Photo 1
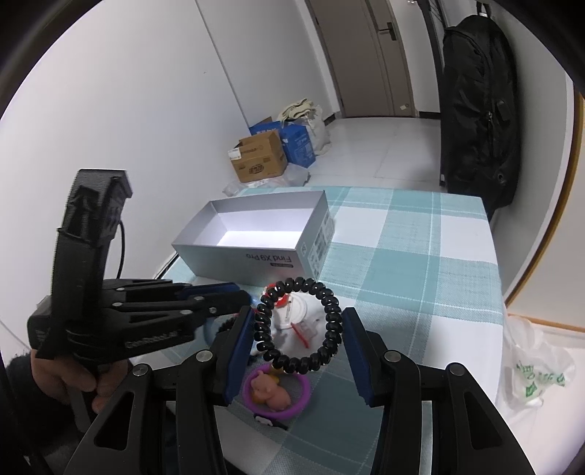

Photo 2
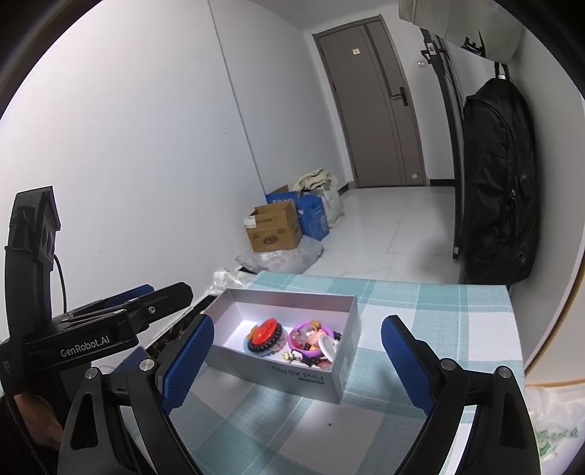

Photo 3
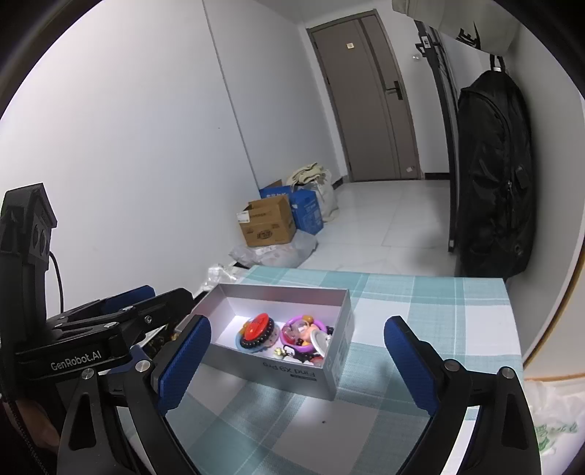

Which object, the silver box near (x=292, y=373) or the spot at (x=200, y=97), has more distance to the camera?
It's the spot at (x=200, y=97).
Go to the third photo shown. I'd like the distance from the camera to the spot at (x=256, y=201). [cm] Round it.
Approximately 130 cm.
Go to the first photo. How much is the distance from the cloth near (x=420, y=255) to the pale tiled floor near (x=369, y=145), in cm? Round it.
The distance is about 155 cm.
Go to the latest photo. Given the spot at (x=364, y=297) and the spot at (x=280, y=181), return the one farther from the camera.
The spot at (x=280, y=181) is further.
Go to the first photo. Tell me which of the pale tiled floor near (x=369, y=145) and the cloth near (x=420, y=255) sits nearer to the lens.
The cloth.
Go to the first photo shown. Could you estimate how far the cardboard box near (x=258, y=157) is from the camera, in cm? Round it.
The cardboard box near (x=258, y=157) sits about 110 cm away.
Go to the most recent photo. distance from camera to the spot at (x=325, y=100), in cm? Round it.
Maybe 208 cm.
